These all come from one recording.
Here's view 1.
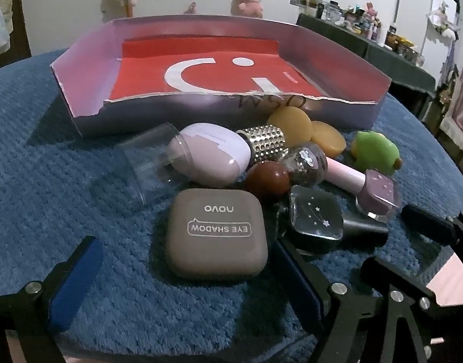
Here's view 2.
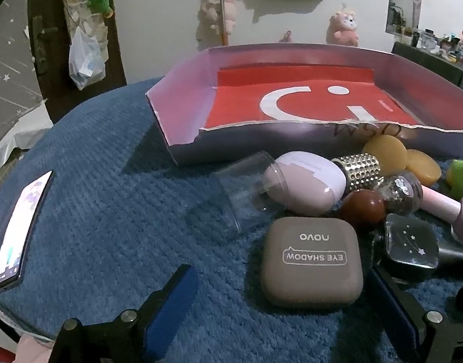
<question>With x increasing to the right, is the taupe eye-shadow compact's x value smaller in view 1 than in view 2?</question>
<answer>yes</answer>
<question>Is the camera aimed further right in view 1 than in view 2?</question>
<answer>yes</answer>
